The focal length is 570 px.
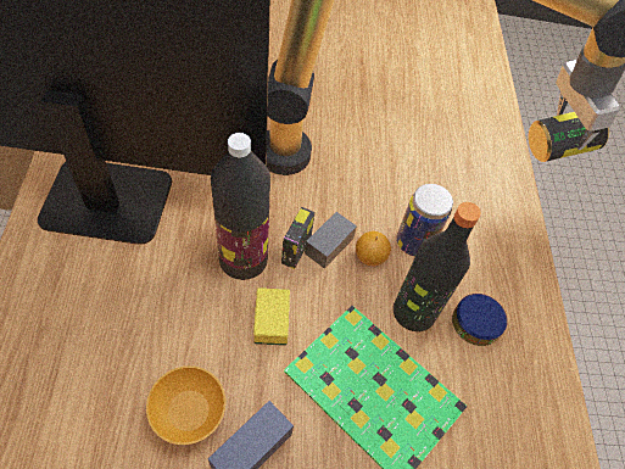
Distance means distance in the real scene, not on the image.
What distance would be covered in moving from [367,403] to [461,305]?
233mm

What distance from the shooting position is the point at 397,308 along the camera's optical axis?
37.92 inches

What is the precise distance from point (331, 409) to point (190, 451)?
221 mm

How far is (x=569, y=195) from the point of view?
2362 millimetres

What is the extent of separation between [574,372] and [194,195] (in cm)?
73.8

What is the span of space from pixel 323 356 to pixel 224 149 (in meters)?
0.37

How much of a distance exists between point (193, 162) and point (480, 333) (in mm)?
550

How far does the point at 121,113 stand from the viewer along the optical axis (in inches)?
33.76

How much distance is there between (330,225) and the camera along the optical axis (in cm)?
102.6

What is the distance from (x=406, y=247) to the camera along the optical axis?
1.04m

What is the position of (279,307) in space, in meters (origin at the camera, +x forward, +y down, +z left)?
(0.935, 0.120, 0.054)

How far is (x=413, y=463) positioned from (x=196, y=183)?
2.079ft

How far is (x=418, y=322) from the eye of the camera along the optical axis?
0.94m

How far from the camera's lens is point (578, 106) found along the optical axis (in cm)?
93.6

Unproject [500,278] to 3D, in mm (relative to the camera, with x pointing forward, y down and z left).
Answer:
(1047, 80, -339)

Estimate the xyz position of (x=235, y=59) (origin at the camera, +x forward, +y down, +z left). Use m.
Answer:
(0.747, -0.231, 0.101)

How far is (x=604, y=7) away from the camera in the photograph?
778 mm

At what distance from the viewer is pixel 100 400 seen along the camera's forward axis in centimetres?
86.6

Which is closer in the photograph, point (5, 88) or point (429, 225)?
point (5, 88)
